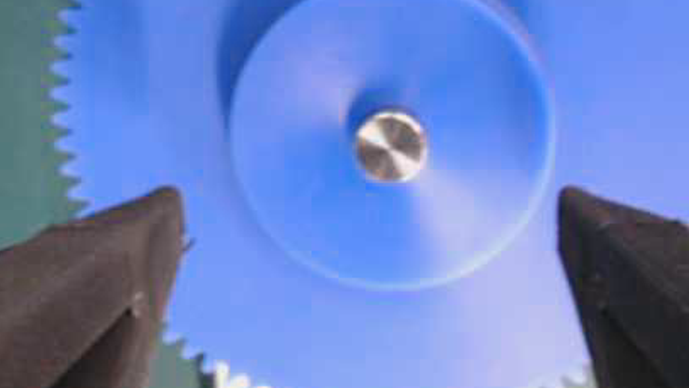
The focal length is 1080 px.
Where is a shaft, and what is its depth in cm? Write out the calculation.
Pixel: (390, 144)
Opposite edges: (391, 109), (391, 182)
Size in pixels = 182 − 109 = 73 px
Actual size ≈ 1.2 cm
Depth = focal length × actual size ÷ size in pixels = 1080 × 1.2 ÷ 73 = 17.8 cm
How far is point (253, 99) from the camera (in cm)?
18.0
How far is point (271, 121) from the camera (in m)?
0.18
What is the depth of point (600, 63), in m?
0.18
